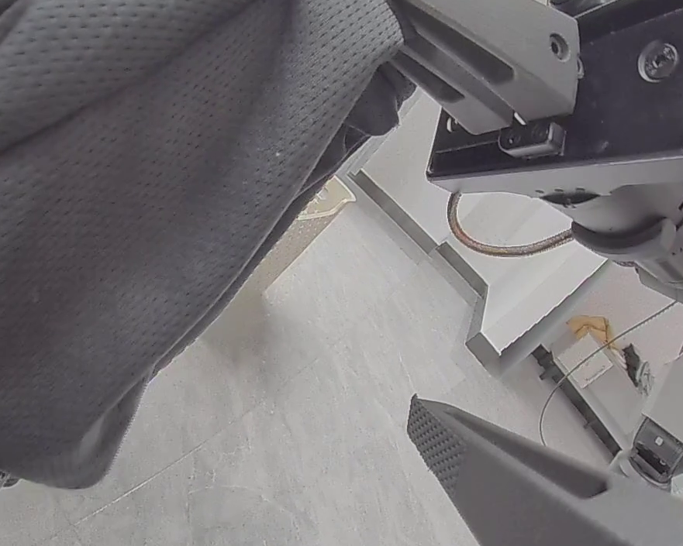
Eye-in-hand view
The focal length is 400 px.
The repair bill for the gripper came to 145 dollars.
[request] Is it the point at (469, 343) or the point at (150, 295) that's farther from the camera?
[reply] The point at (469, 343).
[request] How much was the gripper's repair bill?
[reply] The gripper's repair bill was 145 dollars.
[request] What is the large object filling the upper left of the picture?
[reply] A dark grey piece of fabric
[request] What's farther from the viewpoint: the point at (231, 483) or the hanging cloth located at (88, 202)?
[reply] The point at (231, 483).
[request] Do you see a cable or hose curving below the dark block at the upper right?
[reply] Yes, a brownish one curves below it.
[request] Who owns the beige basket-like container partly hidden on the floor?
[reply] I can't tell from the photo.
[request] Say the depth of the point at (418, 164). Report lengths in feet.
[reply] Approximately 8 ft.
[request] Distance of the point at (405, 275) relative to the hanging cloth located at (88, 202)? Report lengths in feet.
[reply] Approximately 7 ft.
